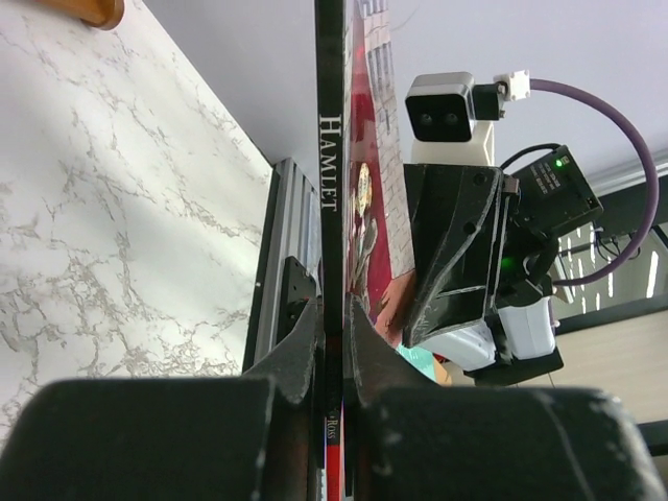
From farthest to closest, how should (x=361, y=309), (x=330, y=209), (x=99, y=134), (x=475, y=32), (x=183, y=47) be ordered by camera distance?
(x=475, y=32) > (x=183, y=47) > (x=99, y=134) > (x=361, y=309) > (x=330, y=209)

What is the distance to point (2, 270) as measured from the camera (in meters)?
0.230

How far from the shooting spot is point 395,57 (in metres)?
0.561

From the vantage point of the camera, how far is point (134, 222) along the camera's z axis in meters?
0.331

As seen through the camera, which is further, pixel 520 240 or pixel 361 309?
pixel 520 240

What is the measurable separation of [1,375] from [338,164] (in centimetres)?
23.4

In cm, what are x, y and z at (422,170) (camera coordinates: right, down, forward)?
(5.3, -5.3, 26.6)

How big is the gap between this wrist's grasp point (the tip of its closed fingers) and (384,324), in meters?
0.061

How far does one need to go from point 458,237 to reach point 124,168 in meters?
0.276

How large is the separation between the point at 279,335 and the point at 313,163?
0.344 m

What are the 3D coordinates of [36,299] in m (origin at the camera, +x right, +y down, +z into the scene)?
(-0.182, 0.028, 0.242)

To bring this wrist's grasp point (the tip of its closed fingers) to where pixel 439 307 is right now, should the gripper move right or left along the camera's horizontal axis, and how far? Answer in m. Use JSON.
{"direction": "right", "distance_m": 0.061}

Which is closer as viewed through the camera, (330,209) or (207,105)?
(330,209)

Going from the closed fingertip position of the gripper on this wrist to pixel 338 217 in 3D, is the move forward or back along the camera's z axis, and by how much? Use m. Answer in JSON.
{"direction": "back", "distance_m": 0.054}

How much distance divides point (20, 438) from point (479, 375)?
1.902 feet

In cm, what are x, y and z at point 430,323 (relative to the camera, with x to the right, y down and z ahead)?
(5.1, 4.0, 23.2)

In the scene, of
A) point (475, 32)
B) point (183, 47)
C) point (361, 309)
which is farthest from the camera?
point (475, 32)

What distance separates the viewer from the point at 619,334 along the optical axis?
11.497 ft

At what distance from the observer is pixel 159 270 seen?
1.111ft

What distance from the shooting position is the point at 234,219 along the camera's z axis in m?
0.469

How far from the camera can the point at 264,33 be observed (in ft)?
1.751

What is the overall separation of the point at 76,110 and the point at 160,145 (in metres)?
0.084

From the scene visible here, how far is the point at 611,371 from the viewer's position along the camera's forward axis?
10.489ft

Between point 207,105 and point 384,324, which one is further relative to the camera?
point 207,105

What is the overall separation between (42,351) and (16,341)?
1.5 centimetres

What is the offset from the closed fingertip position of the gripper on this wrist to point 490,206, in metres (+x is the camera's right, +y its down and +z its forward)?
(0.094, -0.047, 0.103)

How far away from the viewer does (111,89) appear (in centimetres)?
35.5
